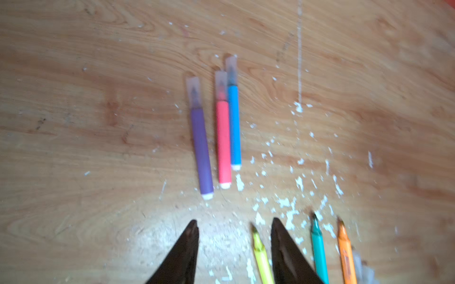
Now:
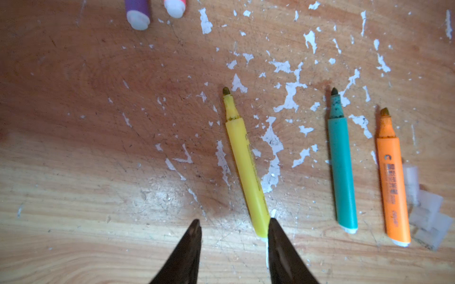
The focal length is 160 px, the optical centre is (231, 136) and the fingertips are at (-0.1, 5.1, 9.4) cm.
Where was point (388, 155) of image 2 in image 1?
[345, 251]
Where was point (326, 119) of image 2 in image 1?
[310, 231]
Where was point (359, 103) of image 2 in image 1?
[327, 217]
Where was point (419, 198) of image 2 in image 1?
[362, 275]
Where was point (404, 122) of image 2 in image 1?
[352, 223]
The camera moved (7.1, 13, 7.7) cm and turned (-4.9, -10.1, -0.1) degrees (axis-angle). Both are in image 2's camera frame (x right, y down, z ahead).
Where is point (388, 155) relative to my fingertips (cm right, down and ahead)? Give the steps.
In image 1: (345, 251)
Lens distortion: small, but non-square pixels can throw off triangulation
Depth ~ 15.0 cm
Right of the camera = (x - centre x) * depth / focal length = (388 - 231) * 15.0 / 160 = 14.7 cm
Down from the camera = (y - centre y) * depth / focal length = (155 - 136) * 15.0 / 160 = 1.8 cm
From the fingertips = (right, down, depth) - fingertips = (14.7, 1.8, 15.0) - (-0.1, 5.1, 9.4) = (14.8, -3.3, 5.6) cm
If I closed now, would that point be between the fingertips? no
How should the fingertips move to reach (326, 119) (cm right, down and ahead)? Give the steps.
In image 1: (310, 231)
Lens distortion: small, but non-square pixels can throw off triangulation
Depth ~ 15.2 cm
Right of the camera = (x - centre x) * depth / focal length = (326 - 231) * 15.2 / 160 = 9.0 cm
Down from the camera = (y - centre y) * depth / focal length = (119 - 136) * 15.2 / 160 = -1.6 cm
From the fingertips = (right, down, depth) - fingertips = (9.0, -1.6, 15.2) - (-0.1, 5.1, 9.4) = (9.1, -6.7, 5.8) cm
If I closed now, would that point be between the fingertips? no
